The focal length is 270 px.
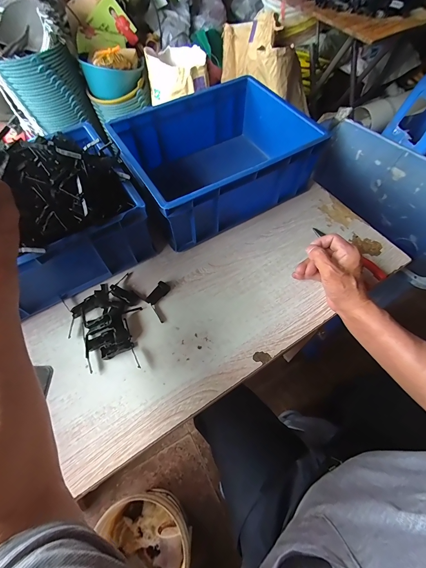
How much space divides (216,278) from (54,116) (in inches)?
51.57

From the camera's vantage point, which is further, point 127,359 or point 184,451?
point 184,451

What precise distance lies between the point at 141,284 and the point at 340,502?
409 millimetres

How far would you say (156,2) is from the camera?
164.2cm

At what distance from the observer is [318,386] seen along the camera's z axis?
1102 millimetres

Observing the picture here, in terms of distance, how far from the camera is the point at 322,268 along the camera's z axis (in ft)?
1.331

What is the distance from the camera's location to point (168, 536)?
0.788m

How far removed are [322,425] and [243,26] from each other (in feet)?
6.670

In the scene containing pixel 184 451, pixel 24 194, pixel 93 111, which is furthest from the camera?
pixel 93 111

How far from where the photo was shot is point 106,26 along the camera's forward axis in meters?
1.480

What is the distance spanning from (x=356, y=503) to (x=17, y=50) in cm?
172.9

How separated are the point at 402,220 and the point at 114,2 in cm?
183.6

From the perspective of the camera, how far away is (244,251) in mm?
513

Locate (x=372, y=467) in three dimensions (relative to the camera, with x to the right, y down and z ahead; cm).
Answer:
(20.8, 23.9, 35.1)

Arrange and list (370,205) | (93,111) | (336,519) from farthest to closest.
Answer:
(93,111), (370,205), (336,519)

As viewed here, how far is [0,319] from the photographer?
0.262 metres

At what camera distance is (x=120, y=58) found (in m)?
1.134

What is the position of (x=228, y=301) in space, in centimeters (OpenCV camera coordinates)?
(2.7, 2.9, 46.3)

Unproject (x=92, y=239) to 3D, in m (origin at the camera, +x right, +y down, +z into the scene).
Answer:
(-0.177, -0.065, 0.393)

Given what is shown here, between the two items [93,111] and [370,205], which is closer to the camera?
[370,205]

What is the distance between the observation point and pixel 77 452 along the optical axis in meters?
0.358

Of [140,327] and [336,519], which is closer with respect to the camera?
[336,519]

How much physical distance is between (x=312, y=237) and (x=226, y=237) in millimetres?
168
